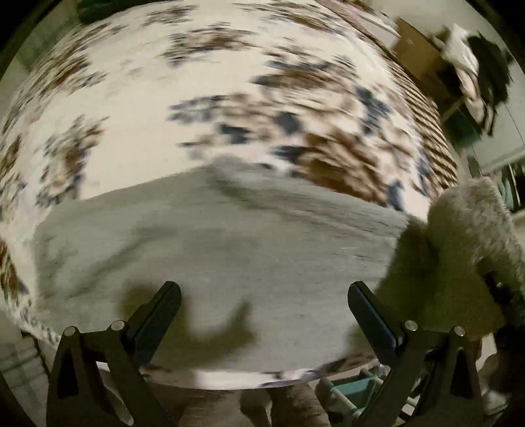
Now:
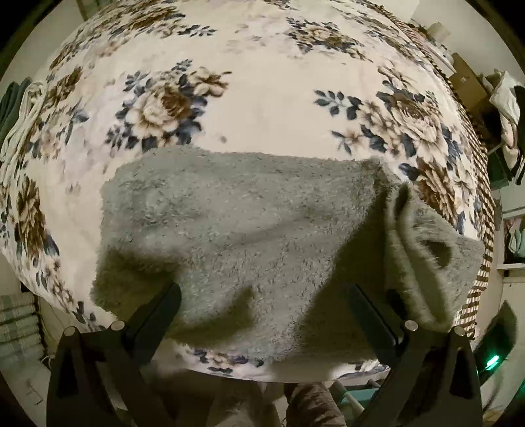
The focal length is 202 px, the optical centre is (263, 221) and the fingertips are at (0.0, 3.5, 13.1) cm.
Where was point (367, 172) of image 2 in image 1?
[207, 176]
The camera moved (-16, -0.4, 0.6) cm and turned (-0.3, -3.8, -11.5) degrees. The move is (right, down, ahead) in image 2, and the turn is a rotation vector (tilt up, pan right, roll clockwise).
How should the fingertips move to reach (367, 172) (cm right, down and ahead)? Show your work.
Same point in image 1: (207, 176)
Lens distortion: too large to triangulate
Depth by eye ≈ 22.1 cm
Right of the camera ≈ 12.9 cm
Down from the camera ≈ -6.1 cm
Offset = (right, down, depth) - fingertips = (12.9, -6.1, 22.1) - (0.0, 3.5, 13.1) = (12.9, -9.6, 9.0) cm
Between the fingers? no
